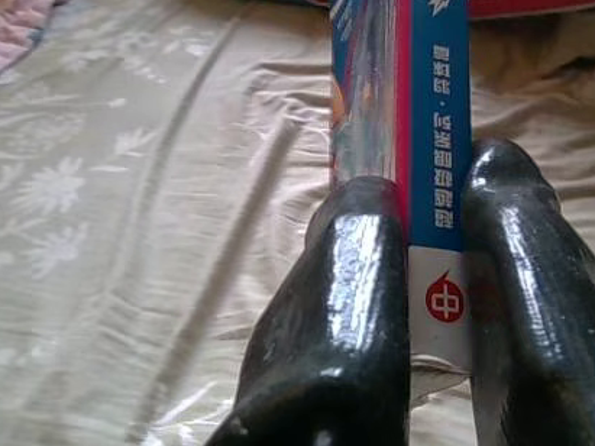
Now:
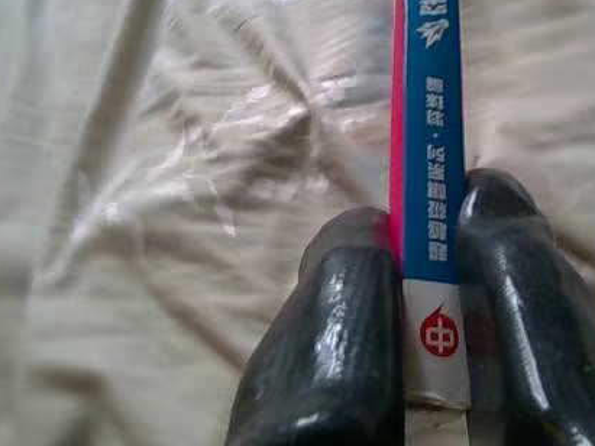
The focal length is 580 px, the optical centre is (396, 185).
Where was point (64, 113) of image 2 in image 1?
[154, 315]
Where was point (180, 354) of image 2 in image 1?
out of view
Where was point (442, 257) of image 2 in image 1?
moved
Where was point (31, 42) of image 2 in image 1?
[136, 234]
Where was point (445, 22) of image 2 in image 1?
moved
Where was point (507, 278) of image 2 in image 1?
on the gripper
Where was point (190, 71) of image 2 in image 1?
hidden
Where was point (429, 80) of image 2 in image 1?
moved
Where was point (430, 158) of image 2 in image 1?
moved
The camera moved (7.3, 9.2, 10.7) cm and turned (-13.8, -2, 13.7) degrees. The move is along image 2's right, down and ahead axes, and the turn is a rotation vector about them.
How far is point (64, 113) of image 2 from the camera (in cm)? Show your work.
Match in image 1: (154, 315)
Lens distortion: small
With the camera's turn undone = (154, 315) rotated by (13.8, 2, -13.7) degrees = (205, 222)
Shift in x = 205 − 64 = 141 px
Pixels from centre = 205 − 396 = -191 px
Depth = (focal length × move right − pixels from centre × move ahead) ÷ shift = (580 × 7.3 − (-191) × 10.7) ÷ 141 = (4234 − (-2043.7)) ÷ 141 = 6277.7 ÷ 141 = 44.5 cm
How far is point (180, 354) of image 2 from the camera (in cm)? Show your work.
Match in image 1: out of view, so can't triangulate
Depth by eye ≈ 30.5 cm
